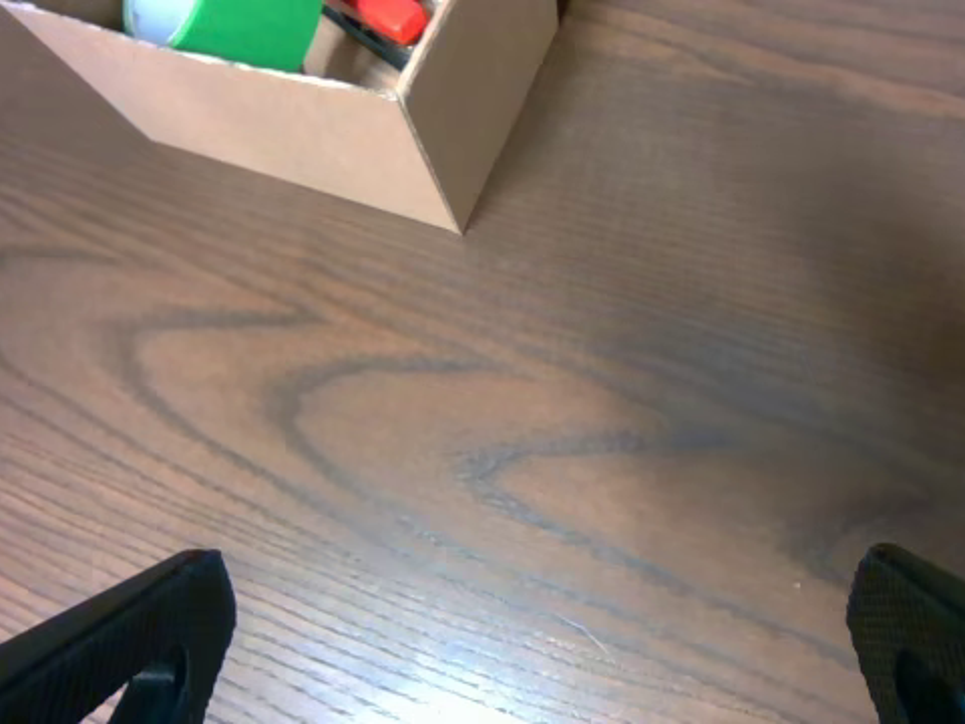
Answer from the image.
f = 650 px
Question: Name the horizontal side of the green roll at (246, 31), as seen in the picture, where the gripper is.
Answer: Right

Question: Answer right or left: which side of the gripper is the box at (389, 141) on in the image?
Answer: Left

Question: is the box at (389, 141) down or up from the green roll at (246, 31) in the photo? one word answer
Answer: Down

